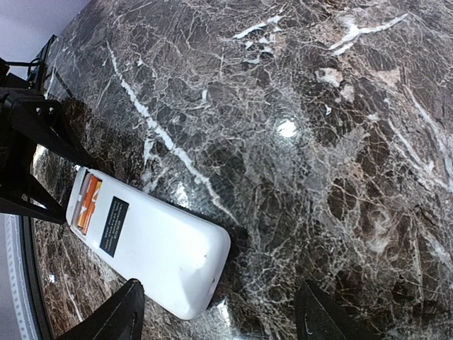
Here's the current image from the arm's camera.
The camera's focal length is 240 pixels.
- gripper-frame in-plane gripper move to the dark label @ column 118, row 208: left by 6.5 centimetres, then up by 0.3 centimetres
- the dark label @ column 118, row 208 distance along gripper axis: 5.7 centimetres
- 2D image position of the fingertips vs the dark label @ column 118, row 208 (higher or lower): lower
